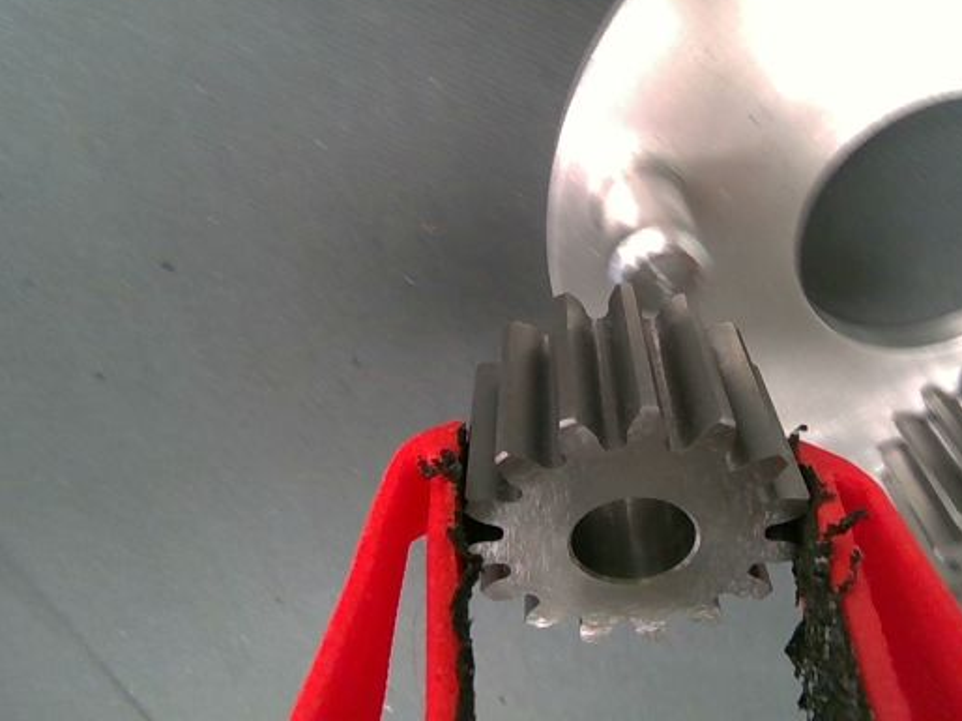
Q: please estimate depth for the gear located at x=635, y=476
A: ~0.079m
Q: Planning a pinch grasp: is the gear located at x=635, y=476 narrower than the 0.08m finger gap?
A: Yep
